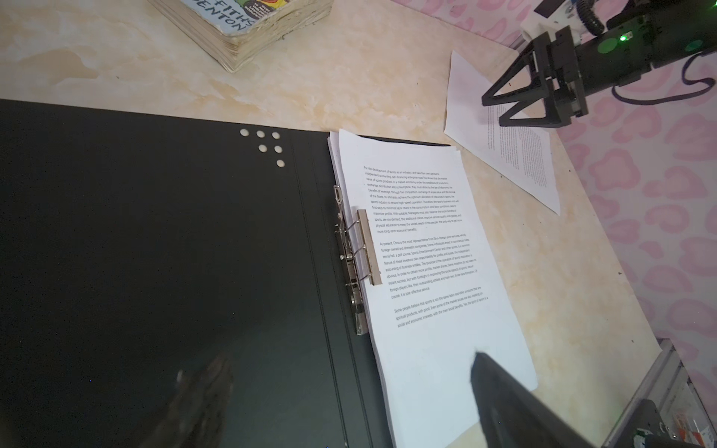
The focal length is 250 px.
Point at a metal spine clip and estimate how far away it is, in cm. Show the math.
Location: (347, 255)
Edges: (342, 261), (375, 254)
Size in the image = sqrt((375 - 342)^2 + (261 - 254)^2) = 34 px
Real size ≈ 3.4 cm
Depth = focal length * real size / size in the image = 250 * 3.4 / 34 = 25.0 cm
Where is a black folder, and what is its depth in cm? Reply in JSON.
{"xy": [170, 260], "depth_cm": 18.4}
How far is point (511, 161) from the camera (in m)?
0.462
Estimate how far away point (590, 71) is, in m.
0.287
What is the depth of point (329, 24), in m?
0.350
